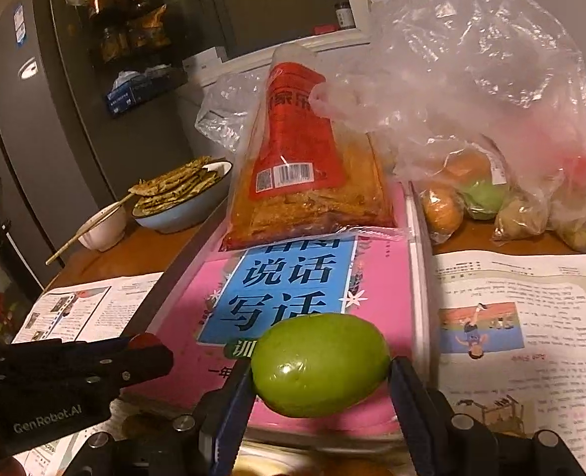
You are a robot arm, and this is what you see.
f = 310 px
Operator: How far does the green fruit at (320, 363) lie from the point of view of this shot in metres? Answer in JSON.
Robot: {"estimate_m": 0.098}
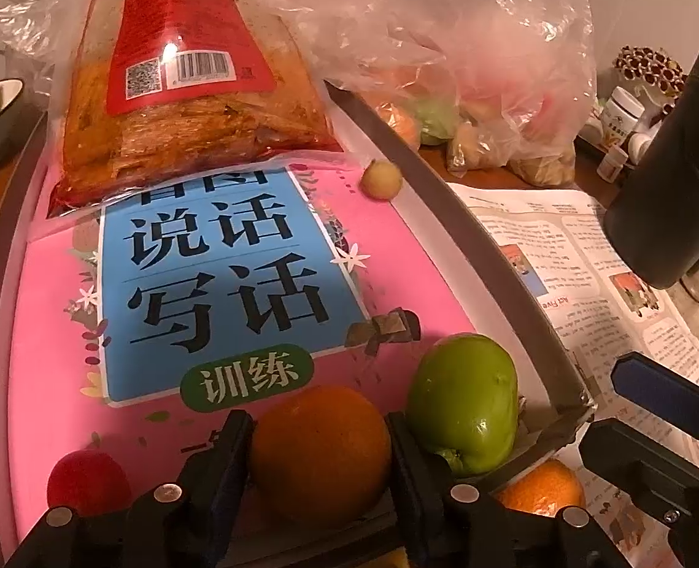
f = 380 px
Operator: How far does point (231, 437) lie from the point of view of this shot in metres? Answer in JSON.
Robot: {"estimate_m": 0.093}
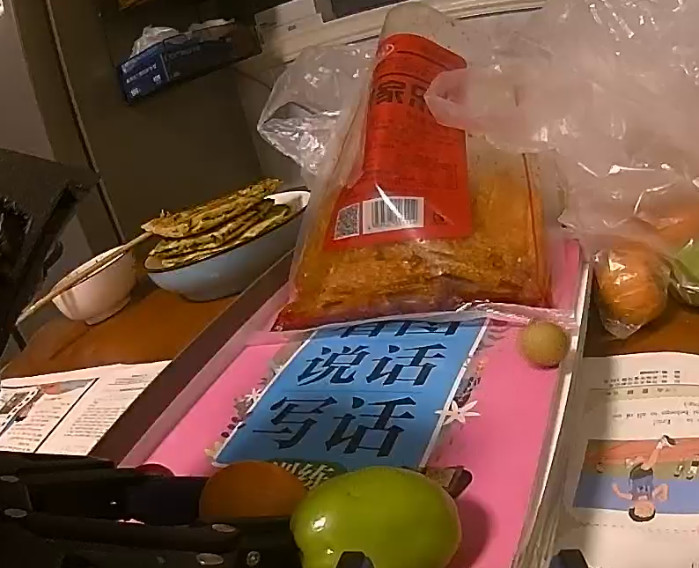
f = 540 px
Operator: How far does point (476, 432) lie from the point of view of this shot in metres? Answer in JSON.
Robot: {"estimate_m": 0.219}
